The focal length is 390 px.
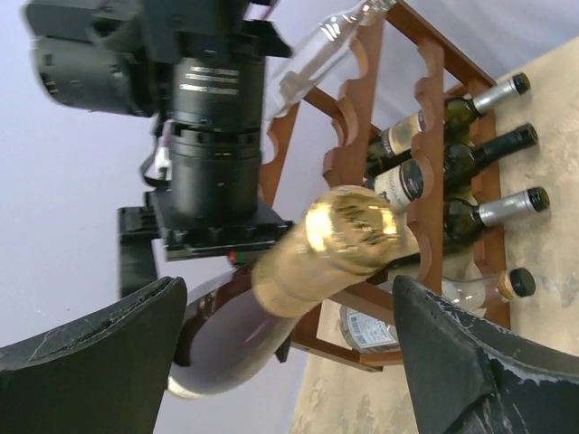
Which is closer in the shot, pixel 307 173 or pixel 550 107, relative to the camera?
pixel 550 107

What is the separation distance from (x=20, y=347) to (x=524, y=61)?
2.407ft

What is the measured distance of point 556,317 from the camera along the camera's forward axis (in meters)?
0.372

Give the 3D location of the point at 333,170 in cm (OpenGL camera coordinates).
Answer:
(4.0, 4.2, -34.8)

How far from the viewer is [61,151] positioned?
0.610m

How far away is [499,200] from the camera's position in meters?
0.438

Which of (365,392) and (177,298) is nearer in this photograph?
(177,298)

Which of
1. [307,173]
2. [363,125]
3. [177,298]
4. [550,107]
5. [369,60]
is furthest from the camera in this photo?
[307,173]

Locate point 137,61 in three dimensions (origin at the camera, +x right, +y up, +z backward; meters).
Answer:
(-0.080, 0.082, -0.209)

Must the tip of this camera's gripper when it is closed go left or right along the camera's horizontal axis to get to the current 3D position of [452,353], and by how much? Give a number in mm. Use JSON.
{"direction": "right", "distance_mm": 37}

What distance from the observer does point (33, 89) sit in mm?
605

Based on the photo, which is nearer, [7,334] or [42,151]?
[7,334]

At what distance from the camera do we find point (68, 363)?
7.9 centimetres

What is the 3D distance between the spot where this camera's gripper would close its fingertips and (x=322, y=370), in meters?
0.577

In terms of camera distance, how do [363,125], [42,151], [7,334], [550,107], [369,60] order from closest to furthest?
[363,125]
[369,60]
[550,107]
[7,334]
[42,151]

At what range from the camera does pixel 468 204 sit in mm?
474

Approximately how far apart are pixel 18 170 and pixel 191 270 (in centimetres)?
28.9

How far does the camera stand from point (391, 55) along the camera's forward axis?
69.1cm

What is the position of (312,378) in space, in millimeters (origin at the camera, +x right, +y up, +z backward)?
(42, -286, -684)

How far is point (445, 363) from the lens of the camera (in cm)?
9.0

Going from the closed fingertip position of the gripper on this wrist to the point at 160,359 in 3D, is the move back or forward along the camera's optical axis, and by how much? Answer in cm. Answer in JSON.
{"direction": "back", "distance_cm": 2.3}

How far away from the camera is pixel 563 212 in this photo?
412mm

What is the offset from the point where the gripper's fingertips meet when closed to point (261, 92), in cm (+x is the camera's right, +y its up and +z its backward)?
(-1.5, 9.6, -7.1)

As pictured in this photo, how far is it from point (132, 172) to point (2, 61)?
0.239 meters

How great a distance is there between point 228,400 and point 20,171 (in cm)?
47.7

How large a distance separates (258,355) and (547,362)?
6.71 inches

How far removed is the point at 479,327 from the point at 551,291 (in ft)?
1.237
